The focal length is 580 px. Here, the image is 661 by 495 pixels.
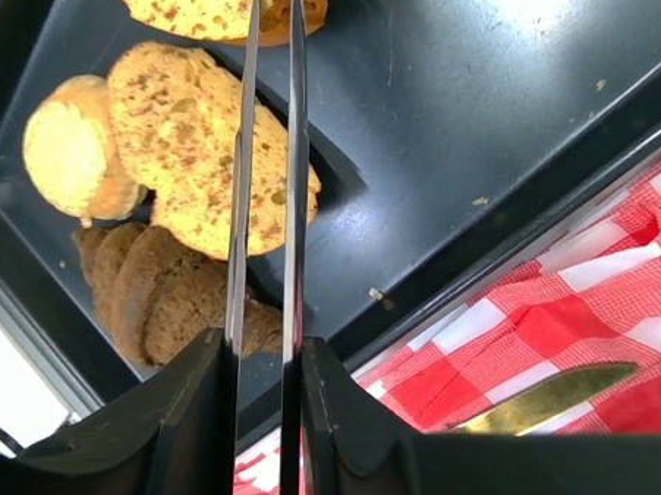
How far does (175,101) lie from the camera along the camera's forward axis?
0.232 m

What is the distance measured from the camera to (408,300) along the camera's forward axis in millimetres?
233

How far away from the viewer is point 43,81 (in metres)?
0.291

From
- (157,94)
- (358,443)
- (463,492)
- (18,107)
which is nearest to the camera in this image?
(463,492)

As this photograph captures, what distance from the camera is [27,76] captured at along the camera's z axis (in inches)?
11.60

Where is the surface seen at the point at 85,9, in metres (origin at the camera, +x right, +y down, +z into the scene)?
(-0.116, -0.112, 0.269)

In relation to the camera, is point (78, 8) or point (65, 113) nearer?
point (65, 113)

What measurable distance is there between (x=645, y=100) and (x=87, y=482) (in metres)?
0.195

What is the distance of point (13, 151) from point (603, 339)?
308 mm

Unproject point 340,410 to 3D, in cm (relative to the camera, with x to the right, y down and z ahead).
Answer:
(0.2, 2.6, 9.1)

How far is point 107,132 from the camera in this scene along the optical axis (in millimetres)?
241

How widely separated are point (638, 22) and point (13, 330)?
0.368 meters

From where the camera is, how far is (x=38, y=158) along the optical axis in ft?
0.842

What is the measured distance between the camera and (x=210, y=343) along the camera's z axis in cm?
13.3

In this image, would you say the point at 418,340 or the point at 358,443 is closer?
the point at 358,443

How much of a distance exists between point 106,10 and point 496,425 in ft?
0.832

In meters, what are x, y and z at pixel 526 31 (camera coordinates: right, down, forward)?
(0.065, -0.072, 0.202)

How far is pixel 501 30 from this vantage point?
0.671ft

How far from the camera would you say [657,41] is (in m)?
0.188

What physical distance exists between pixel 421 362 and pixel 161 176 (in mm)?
131

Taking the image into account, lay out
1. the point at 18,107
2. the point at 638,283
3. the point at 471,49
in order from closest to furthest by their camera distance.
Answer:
the point at 638,283
the point at 471,49
the point at 18,107

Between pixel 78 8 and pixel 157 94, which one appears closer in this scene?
pixel 157 94

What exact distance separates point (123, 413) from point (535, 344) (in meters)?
0.175
